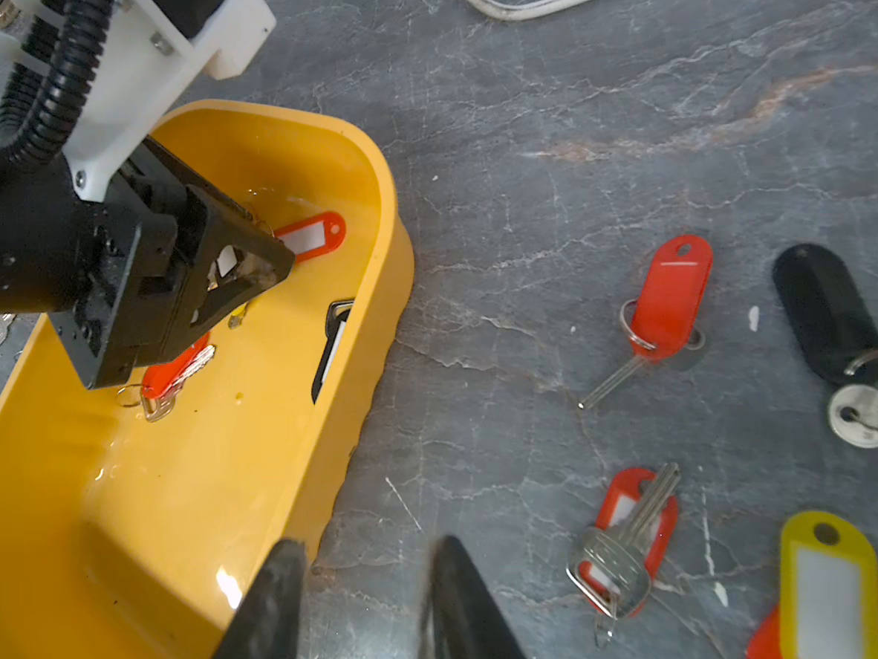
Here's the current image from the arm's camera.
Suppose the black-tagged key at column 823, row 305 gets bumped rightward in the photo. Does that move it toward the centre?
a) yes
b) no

b)

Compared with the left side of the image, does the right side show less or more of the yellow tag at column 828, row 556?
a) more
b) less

a)

